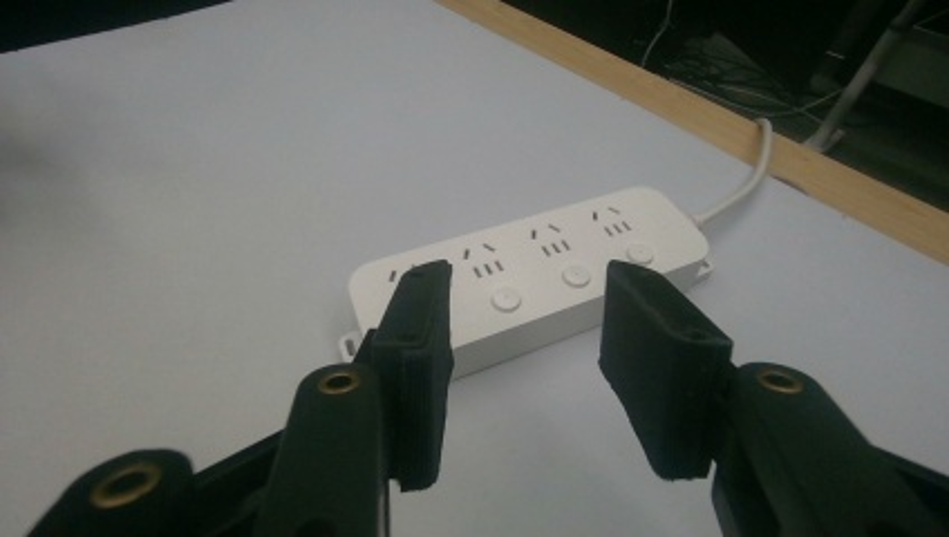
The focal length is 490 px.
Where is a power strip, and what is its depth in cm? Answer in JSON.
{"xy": [529, 278], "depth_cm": 26.0}
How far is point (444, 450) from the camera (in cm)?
23.1
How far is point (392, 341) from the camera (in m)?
0.073
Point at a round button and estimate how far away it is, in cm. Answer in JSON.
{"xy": [504, 298], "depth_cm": 24.9}
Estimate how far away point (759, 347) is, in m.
0.277
